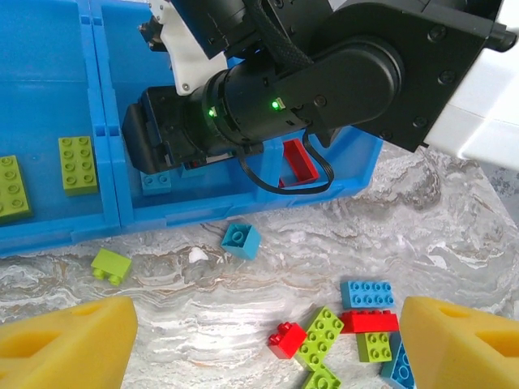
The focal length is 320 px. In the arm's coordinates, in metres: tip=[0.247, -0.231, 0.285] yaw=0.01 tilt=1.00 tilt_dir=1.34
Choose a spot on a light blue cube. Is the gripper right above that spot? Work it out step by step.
Light blue cube: pixel (241, 240)
Going straight down, the gripper lands at: (174, 355)
Error right in the image ≈ 0.057 m
Error up in the image ≈ 0.120 m
Image right, in the arm's axes = (cos(yaw), sin(yaw)) = (cos(0.01), sin(0.01)) = (1.000, 0.010)
Image up, in the arm's axes = (-sin(yaw), cos(yaw)) = (-0.010, 1.000)
Move = error right × image right + error up × image up = 0.057 × (1.000, 0.010) + 0.120 × (-0.010, 1.000) = (0.056, 0.121) m
New position = tip + move = (0.247, -0.231) + (0.056, 0.121) = (0.303, -0.110) m
Distance to move = √(0.056² + 0.121²) = 0.133 m
Lined up (within 0.02 m)? 0.133 ≥ 0.02, so no
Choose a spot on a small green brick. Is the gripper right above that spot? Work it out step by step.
Small green brick: pixel (110, 264)
Going straight down, the gripper lands at: (174, 355)
Error right in the image ≈ -0.072 m
Error up in the image ≈ 0.076 m
Image right, in the arm's axes = (cos(yaw), sin(yaw)) = (cos(0.01), sin(0.01)) = (1.000, 0.010)
Image up, in the arm's axes = (-sin(yaw), cos(yaw)) = (-0.010, 1.000)
Move = error right × image right + error up × image up = -0.072 × (1.000, 0.010) + 0.076 × (-0.010, 1.000) = (-0.073, 0.075) m
New position = tip + move = (0.247, -0.231) + (-0.073, 0.075) = (0.174, -0.156) m
Distance to move = √((-0.073)² + 0.075²) = 0.105 m
Lined up (within 0.02 m)? 0.105 ≥ 0.02, so no
